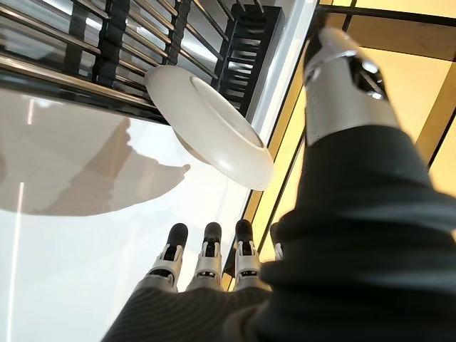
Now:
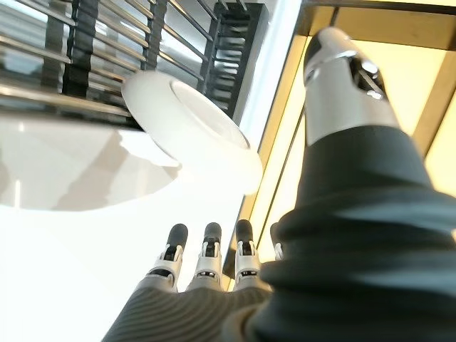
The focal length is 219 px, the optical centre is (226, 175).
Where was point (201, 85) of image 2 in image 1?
[215, 84]
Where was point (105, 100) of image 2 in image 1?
[129, 92]
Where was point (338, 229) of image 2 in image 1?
on the gripper
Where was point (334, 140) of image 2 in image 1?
on the gripper
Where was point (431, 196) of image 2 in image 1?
on the gripper
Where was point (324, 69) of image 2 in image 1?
on the gripper
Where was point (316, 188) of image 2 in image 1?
on the gripper
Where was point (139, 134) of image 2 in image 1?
[166, 126]
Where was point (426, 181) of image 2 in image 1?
on the gripper
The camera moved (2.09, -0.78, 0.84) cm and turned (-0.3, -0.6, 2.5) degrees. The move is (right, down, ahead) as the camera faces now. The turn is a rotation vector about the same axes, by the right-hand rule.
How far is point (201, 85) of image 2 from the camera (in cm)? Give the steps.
Same point in image 1: (215, 84)
Lens distortion: small
Without the rotation = (215, 84) rotated by (0.3, 0.6, -2.5) degrees = (213, 83)
Shift in x = 213 - 201 = 12 px
Pixels from centre = 213 - 226 = -13 px
Depth = (focal length × move right - pixels from centre × move ahead) / shift = (219 × 2.09 - (-13) × 0.84) / 12 = (457.71 - (-10.92)) / 12 = 468.63 / 12 = 39.1 cm
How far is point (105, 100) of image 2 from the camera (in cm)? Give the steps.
Same point in image 1: (129, 92)
Lens distortion: small
Without the rotation = (129, 92) rotated by (0.3, 0.6, -2.5) degrees = (128, 95)
Shift in x = 128 - 105 = 23 px
Pixels from centre = 128 - 226 = -98 px
Depth = (focal length × move right - pixels from centre × move ahead) / shift = (219 × 2.09 - (-98) × 0.84) / 23 = (457.71 - (-82.32)) / 23 = 540.03 / 23 = 23.5 cm
